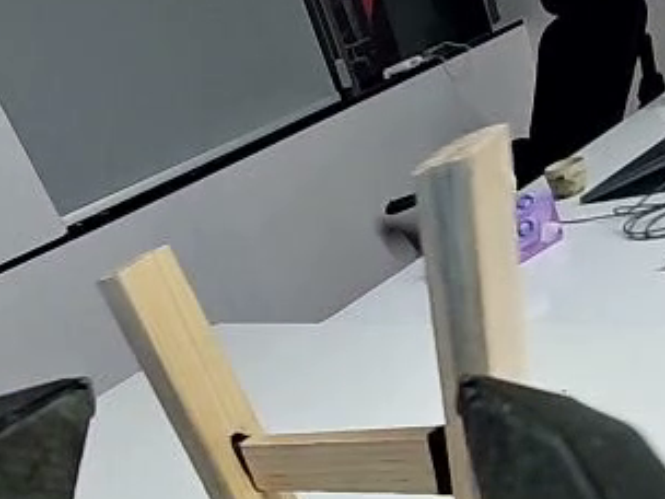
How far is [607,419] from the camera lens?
0.243ft

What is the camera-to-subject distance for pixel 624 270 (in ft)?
2.105

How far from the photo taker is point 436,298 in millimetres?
169

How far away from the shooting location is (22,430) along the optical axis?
0.075 metres

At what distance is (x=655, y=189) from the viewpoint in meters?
0.824

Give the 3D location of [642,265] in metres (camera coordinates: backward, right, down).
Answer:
(-0.639, 0.287, 0.018)

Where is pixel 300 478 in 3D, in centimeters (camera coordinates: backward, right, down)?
(-25.0, -1.2, 9.0)

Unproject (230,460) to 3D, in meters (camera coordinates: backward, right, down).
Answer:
(-0.269, -0.043, 0.089)

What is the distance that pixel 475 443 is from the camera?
9.0cm

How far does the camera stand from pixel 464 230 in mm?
163

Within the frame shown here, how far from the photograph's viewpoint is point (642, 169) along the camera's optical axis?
829mm

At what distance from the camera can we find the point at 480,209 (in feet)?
0.536
